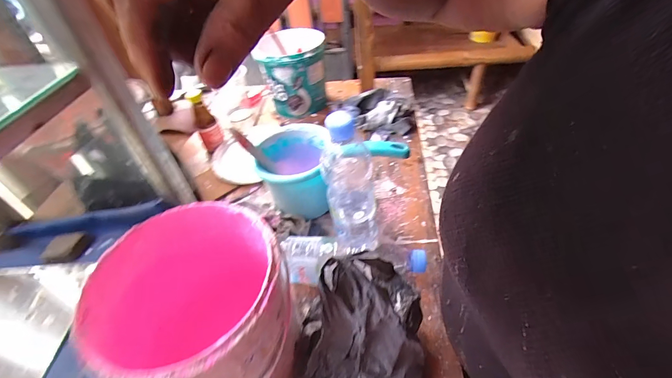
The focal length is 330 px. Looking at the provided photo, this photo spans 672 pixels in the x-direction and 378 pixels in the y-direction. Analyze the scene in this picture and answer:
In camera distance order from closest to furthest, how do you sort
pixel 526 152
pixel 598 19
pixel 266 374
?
pixel 598 19
pixel 526 152
pixel 266 374

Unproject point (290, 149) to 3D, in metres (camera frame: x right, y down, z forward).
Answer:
(-0.081, -0.071, 0.582)

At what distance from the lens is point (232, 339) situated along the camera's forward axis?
25.6 cm

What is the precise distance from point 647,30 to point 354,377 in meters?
0.349

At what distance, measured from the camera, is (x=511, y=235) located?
0.639ft

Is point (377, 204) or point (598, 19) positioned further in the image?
point (377, 204)

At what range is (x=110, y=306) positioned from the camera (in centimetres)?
31.1

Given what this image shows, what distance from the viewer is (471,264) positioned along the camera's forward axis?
0.216 meters

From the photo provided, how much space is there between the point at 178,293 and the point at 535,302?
0.336 metres

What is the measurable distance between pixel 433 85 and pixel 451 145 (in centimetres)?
47.6

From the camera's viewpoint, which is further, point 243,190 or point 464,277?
point 243,190

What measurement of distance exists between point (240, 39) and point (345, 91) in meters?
0.776

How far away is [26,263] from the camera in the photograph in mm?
501

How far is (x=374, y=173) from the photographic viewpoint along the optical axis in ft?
2.091

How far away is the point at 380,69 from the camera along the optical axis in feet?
6.061

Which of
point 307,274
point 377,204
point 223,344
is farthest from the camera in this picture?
point 377,204

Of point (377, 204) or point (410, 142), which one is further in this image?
point (410, 142)

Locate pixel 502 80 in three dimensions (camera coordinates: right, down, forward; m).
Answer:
(1.055, -0.686, 2.072)

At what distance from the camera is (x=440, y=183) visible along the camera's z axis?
1569 mm

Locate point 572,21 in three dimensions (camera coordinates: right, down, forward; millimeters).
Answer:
(126, -89, 174)

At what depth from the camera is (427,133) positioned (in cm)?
183.6

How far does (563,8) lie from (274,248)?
27.7 centimetres

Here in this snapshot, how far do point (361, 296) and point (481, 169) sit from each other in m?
0.167
